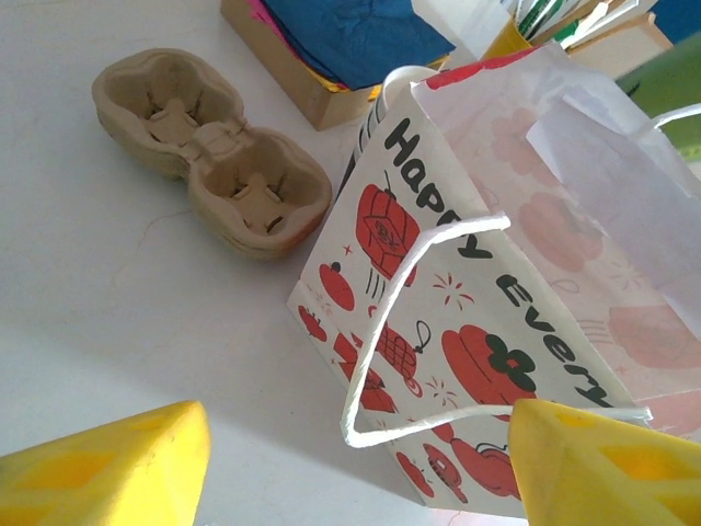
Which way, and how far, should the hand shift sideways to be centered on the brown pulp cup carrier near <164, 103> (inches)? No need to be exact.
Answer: Maybe 7 inches to the left.
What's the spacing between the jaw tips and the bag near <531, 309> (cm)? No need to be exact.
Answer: 10 centimeters in a straight line.
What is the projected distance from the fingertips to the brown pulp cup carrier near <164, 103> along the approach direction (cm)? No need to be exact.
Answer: The brown pulp cup carrier near <164, 103>: 35 centimeters.
